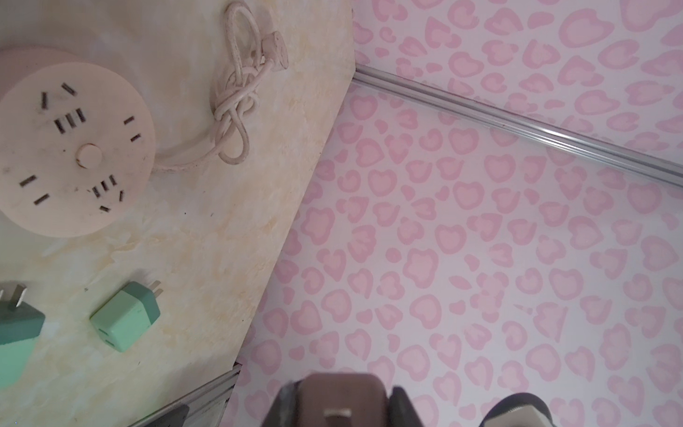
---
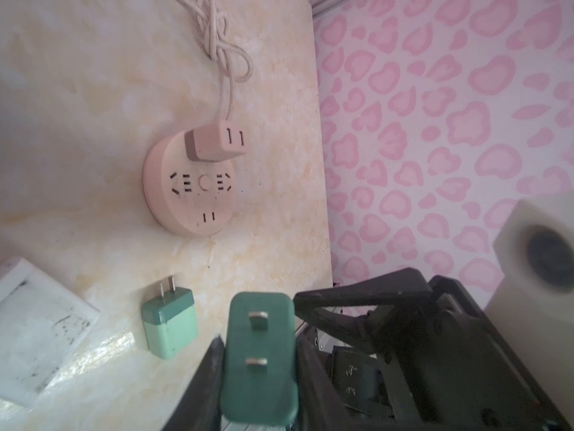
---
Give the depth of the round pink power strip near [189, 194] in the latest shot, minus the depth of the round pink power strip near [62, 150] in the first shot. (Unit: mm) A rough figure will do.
43
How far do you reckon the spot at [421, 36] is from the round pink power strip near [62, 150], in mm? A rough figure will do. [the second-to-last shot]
643
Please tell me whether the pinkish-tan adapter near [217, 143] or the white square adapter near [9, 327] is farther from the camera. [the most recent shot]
pinkish-tan adapter
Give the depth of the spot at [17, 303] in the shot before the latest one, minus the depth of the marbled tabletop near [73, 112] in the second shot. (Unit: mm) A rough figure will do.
34
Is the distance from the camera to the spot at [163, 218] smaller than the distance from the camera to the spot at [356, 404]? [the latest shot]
yes
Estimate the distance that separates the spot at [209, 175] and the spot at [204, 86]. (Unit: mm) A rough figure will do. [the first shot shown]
91
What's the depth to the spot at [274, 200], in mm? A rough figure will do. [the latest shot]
415
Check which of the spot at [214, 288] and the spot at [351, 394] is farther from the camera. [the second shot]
spot at [351, 394]
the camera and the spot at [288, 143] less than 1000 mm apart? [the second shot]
yes
